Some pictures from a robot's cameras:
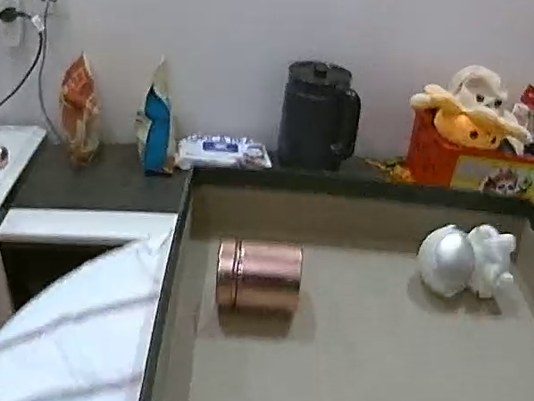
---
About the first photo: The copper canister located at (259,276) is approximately 0.055 m in width.
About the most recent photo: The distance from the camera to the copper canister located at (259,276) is 0.353 m.
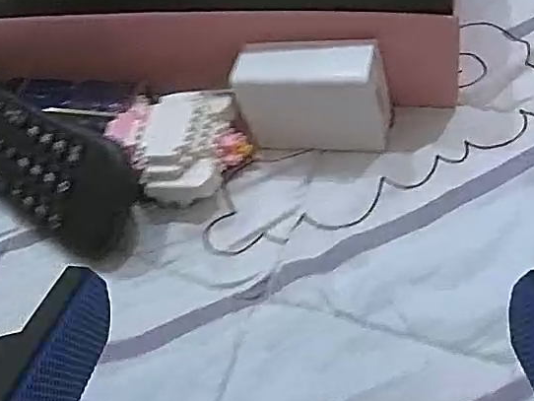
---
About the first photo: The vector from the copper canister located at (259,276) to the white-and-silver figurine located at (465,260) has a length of 0.148 m.
